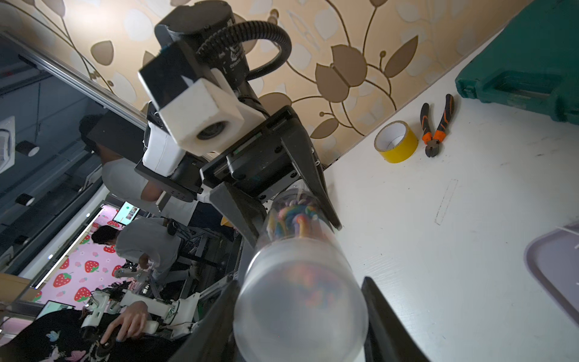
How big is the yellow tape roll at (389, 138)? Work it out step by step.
True size: about 9.9 cm
Edge pixels: (383, 127), (409, 157)
Size in the image = sqrt((409 - 383)^2 + (157 - 127)^2) = 40 px
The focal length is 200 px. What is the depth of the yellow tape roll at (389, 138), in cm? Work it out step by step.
Distance from the camera = focal length * true size / size in the image = 200 * 9.9 / 40 = 49.5 cm
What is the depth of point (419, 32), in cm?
53.4
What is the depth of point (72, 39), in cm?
58.3
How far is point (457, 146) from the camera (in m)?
0.41
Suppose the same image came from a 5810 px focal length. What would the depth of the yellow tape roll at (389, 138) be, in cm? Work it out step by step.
Distance from the camera = focal length * true size / size in the image = 5810 * 9.9 / 40 = 1438.0 cm
